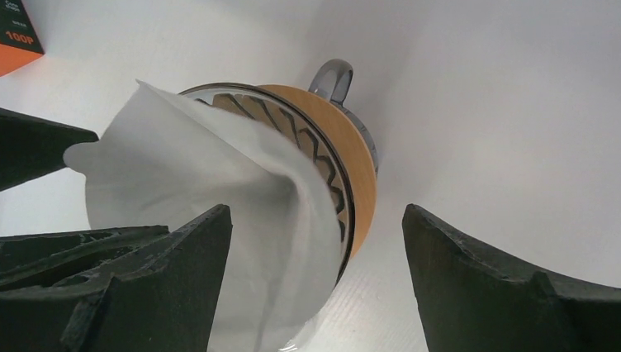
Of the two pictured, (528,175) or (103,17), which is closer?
(528,175)

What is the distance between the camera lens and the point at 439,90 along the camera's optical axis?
0.278 metres

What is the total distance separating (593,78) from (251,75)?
0.267 meters

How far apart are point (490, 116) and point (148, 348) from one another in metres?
0.276

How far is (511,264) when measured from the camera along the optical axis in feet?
0.276

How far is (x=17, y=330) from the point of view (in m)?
0.048

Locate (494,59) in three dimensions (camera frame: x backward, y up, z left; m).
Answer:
(-0.266, 0.089, -0.141)

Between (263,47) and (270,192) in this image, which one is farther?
(263,47)

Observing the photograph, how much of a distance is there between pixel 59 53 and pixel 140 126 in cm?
29.2

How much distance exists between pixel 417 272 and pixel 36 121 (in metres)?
0.176

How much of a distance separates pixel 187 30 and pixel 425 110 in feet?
0.720

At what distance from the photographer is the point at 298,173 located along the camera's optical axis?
0.142m

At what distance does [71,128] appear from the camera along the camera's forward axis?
0.175 m

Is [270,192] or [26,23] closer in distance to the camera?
[270,192]

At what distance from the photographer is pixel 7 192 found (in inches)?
15.35

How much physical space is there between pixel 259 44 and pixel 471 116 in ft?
0.607

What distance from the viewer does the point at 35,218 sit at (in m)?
0.387

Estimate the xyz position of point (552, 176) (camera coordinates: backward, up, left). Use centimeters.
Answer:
(-26.9, 0.0, -18.8)

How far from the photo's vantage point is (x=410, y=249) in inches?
5.39

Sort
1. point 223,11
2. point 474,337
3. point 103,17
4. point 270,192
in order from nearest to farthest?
point 474,337 → point 270,192 → point 223,11 → point 103,17

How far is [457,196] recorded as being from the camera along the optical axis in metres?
0.287

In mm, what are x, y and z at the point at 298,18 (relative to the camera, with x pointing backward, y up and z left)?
(-294, 131, 10)

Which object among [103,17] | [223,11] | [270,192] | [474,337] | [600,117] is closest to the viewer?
[474,337]
